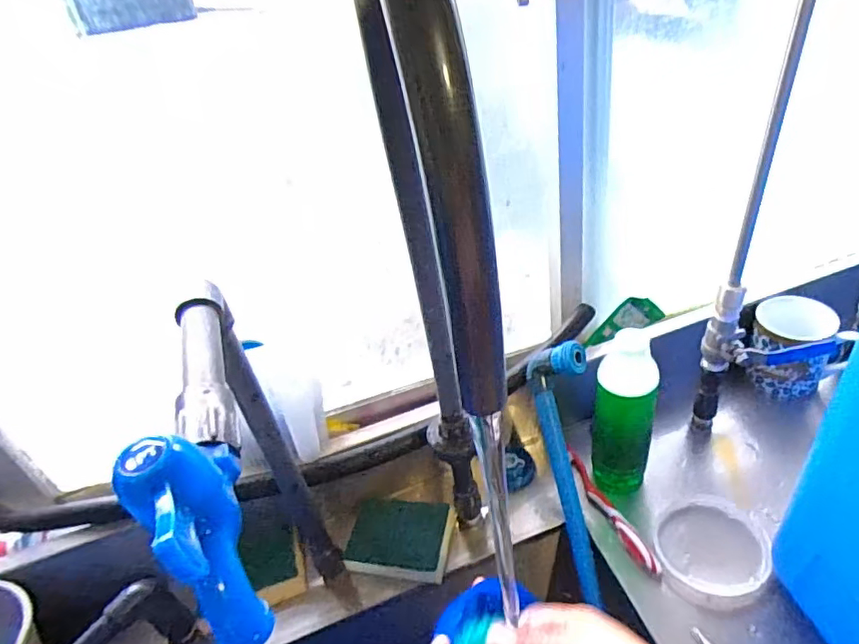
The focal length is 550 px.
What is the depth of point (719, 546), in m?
0.541
